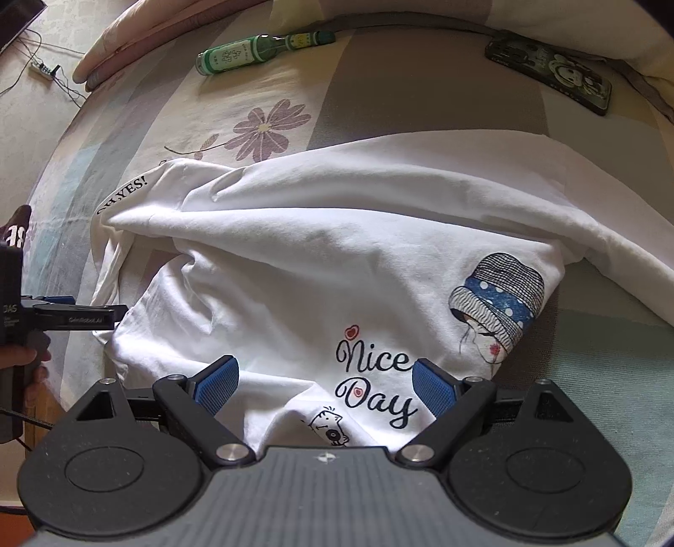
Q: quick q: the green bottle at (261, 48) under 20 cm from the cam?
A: No
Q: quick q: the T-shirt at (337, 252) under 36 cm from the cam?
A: Yes
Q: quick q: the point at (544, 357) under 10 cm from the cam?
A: No
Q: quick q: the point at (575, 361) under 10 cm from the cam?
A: No
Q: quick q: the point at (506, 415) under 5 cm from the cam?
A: No
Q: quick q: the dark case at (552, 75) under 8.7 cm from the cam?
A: No
